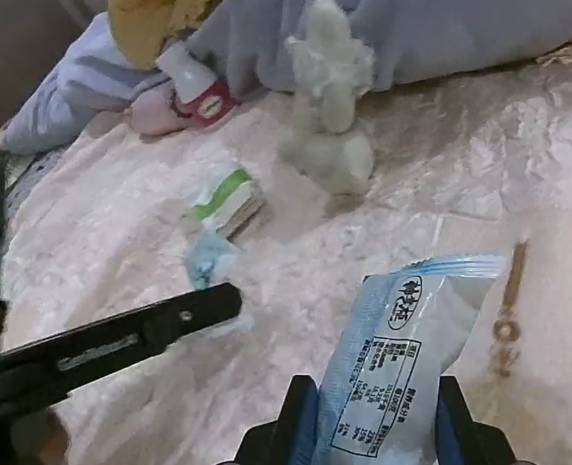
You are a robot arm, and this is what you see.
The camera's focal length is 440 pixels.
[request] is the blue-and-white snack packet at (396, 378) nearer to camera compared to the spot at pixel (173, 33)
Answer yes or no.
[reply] yes
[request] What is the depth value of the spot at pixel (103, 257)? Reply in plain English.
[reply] The z-distance from the camera to the spot at pixel (103, 257) is 44.4 cm.
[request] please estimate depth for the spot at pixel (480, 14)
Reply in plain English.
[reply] Measured from the camera, the spot at pixel (480, 14) is 20.4 cm away.
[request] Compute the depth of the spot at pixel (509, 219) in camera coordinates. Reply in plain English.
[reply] The spot at pixel (509, 219) is at a depth of 18.2 cm.
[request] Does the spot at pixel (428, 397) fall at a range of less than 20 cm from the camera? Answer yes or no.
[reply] yes
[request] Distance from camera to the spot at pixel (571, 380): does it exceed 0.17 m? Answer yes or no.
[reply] no
